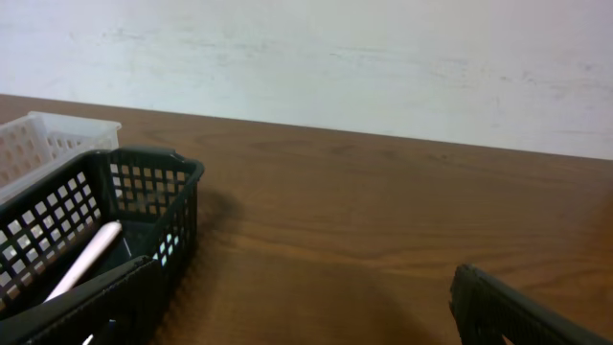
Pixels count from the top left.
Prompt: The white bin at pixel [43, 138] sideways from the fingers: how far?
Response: 31.1 cm left

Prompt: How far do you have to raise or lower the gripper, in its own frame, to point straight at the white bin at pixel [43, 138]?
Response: 4.5 cm down

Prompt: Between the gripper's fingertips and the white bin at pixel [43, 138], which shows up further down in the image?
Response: the gripper's fingertips

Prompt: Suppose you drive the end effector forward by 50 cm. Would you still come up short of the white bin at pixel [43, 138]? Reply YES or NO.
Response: NO

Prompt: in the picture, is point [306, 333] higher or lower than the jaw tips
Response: lower

